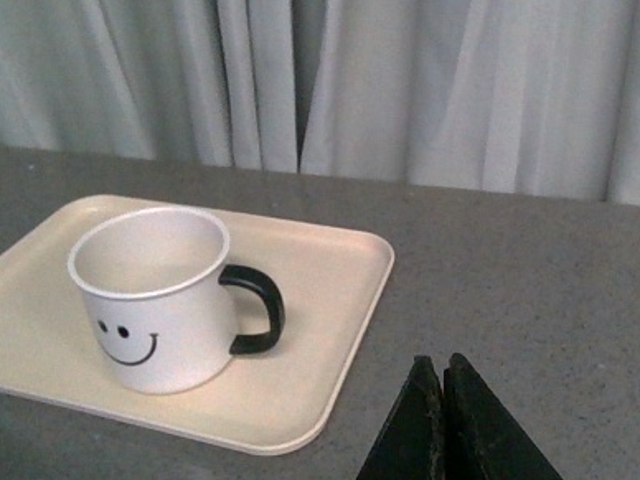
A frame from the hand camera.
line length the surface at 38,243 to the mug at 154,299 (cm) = 26.6
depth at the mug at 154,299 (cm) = 37.4
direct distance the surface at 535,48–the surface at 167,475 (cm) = 42.0
